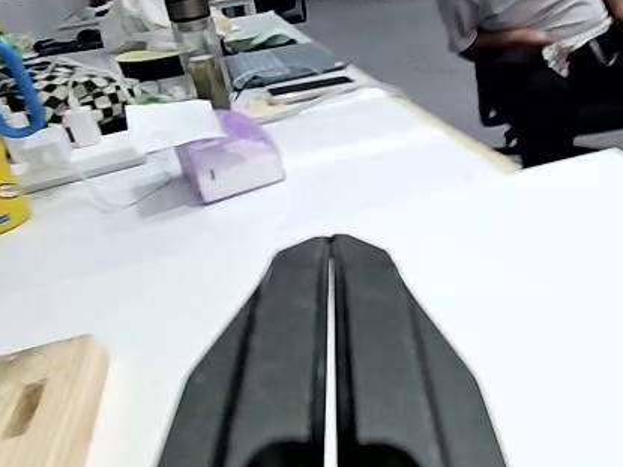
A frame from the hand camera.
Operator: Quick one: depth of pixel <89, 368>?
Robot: 261 mm.
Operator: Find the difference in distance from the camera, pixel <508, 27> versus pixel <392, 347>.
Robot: 1155 mm.
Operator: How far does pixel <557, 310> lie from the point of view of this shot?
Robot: 271 mm.
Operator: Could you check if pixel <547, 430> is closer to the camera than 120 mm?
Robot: No.
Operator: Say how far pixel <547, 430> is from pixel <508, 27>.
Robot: 1270 mm.
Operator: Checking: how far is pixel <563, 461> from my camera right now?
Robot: 196 mm.
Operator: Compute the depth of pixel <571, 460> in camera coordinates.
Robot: 196 mm.
